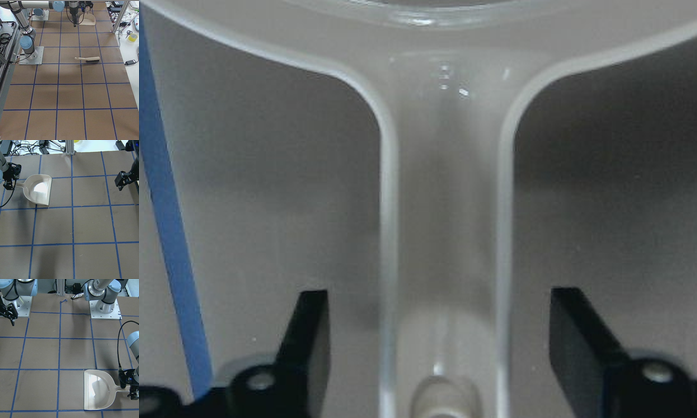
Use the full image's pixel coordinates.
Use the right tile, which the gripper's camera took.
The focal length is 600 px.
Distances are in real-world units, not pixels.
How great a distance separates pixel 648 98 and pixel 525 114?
41mm

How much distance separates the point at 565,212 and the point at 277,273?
0.107m

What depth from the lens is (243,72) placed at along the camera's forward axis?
0.639 ft

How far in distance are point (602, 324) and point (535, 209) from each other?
0.082m

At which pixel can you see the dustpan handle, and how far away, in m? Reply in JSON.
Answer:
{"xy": [444, 236], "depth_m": 0.165}

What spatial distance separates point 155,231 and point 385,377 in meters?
0.107

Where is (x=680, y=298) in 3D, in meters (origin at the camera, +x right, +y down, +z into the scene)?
(0.097, 0.033, 0.225)

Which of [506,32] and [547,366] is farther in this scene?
[547,366]

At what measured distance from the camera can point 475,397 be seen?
16.7cm

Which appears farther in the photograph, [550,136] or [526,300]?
[526,300]

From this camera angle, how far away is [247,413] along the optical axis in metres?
0.098

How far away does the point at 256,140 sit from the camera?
0.203m

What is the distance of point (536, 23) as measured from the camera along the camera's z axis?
17.2 cm

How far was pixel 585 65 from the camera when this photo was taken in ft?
0.463

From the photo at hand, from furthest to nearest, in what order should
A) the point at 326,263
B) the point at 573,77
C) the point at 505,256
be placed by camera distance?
the point at 326,263, the point at 573,77, the point at 505,256

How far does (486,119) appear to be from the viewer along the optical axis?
155mm

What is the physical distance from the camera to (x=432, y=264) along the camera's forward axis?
0.166m

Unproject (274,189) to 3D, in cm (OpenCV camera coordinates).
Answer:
(-5.1, -0.7, 20.9)
